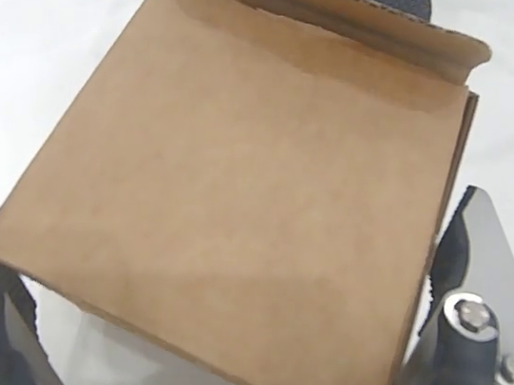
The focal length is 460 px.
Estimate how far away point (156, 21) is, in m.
0.12
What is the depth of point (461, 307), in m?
0.08
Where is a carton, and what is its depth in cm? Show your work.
Position in the image: (237, 199)
Endpoints: (72, 102), (434, 244)
Apparent size = sqrt((434 - 72)^2 + (244 - 102)^2) = 389 px
Real size: about 8.4 cm
Distance from the camera = focal length * real size / apparent size = 460 * 8.4 / 389 = 9.9 cm
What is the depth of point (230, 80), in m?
0.11
